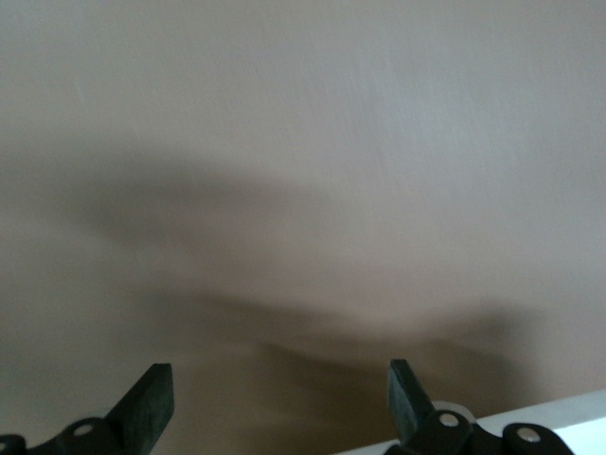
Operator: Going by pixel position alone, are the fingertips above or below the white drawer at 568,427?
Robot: above
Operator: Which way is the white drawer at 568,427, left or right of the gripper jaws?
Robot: right
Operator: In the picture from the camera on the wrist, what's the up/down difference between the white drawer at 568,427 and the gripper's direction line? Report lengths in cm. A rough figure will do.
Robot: 2 down
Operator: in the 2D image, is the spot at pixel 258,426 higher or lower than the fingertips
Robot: lower
